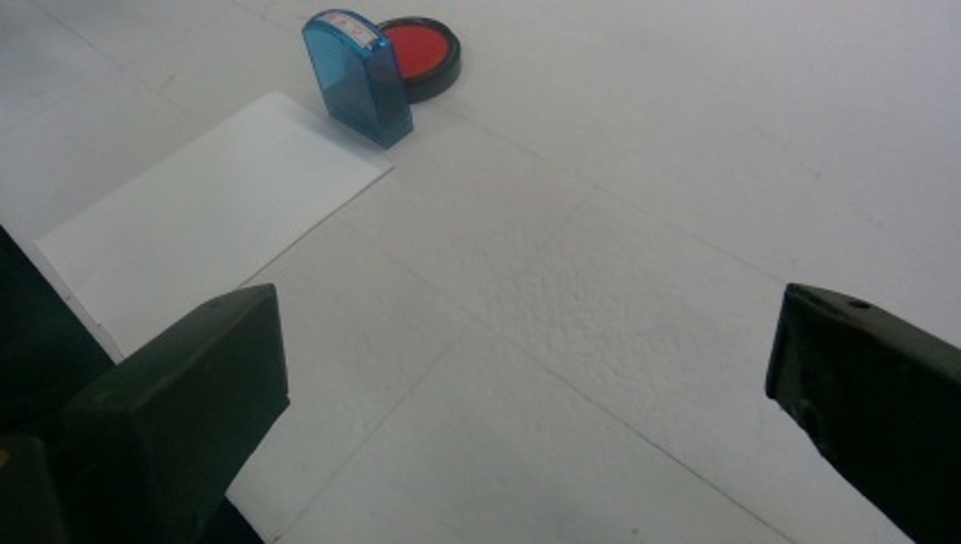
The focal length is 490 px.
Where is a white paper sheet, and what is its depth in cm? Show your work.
Location: (164, 245)
Edge pixels: (80, 299), (340, 134)
Apparent size = sqrt((340 - 80)**2 + (299 - 134)**2) = 308 px
Real size ~ 14.7 cm
Distance = focal length * real size / apparent size = 490 * 14.7 / 308 = 23.4 cm
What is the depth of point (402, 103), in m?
0.254
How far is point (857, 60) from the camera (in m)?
0.283
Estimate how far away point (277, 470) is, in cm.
17.6
